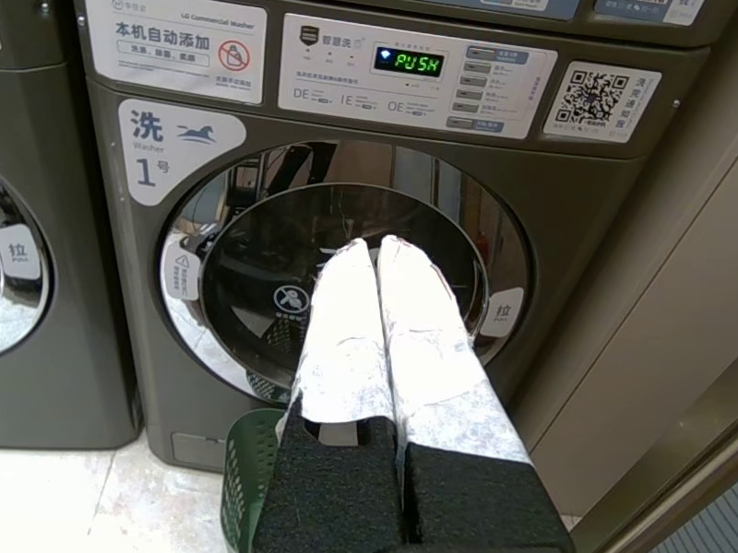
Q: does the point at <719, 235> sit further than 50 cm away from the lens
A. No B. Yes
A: B. Yes
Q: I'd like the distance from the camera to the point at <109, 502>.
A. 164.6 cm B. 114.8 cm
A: B. 114.8 cm
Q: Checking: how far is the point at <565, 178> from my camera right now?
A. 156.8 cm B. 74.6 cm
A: B. 74.6 cm
